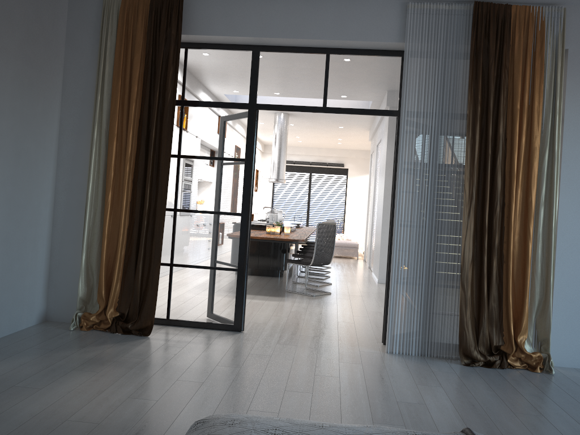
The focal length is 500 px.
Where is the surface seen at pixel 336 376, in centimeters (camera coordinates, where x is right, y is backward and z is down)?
(34, -362, 124)

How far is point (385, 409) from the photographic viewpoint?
306 cm

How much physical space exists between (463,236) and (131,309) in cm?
290

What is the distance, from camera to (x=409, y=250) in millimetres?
4318

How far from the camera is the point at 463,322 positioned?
4085mm

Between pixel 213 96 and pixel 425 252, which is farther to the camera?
pixel 213 96

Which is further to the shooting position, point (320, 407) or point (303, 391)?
point (303, 391)

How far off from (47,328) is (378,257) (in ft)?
19.2

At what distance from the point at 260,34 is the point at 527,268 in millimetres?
3047

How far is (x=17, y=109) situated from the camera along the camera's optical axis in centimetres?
404

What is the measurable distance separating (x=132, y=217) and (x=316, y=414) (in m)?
2.49

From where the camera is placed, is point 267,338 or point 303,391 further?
point 267,338

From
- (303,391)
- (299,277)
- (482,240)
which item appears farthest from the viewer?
(299,277)

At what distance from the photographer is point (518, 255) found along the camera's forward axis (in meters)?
4.20

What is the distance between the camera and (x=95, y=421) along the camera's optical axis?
104 inches

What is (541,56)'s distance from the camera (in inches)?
167

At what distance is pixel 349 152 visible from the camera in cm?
1709

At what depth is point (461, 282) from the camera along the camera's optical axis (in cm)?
411

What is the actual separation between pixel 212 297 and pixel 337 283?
3.95m

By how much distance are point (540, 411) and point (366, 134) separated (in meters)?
11.0

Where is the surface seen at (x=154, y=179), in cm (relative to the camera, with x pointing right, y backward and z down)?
(-120, -448, -22)

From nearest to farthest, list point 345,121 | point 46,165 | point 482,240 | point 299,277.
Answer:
point 482,240
point 46,165
point 299,277
point 345,121

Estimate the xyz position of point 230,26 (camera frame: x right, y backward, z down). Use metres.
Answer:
(-0.54, -4.54, -1.61)
